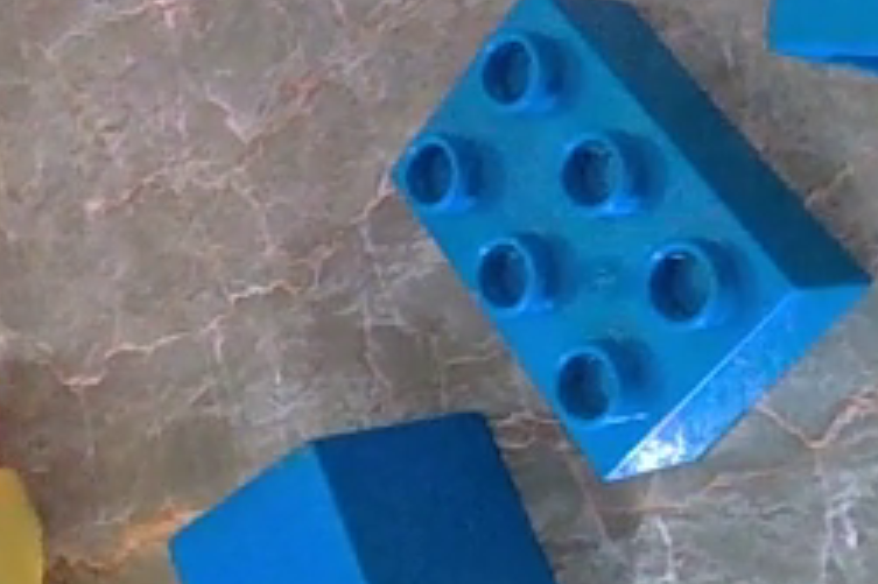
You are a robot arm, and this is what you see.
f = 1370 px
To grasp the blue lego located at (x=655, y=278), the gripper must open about 5 cm.
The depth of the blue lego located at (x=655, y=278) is 14 cm.
